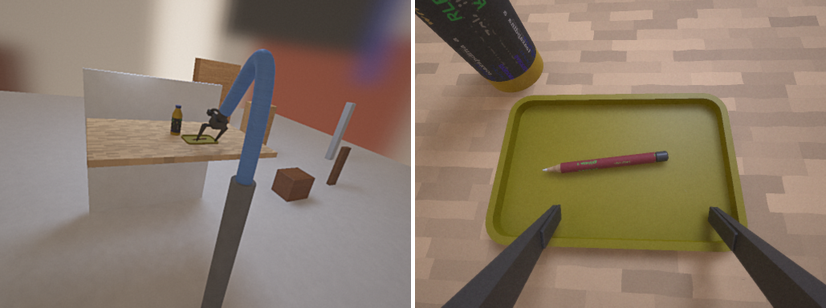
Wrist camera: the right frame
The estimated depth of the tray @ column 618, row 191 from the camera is 5.3 inches.
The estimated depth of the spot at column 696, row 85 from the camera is 6.4 inches.
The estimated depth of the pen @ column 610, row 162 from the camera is 5.3 inches.
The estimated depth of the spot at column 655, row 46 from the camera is 7.0 inches.
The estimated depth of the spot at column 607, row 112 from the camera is 6.1 inches.
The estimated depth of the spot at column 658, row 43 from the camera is 7.0 inches.
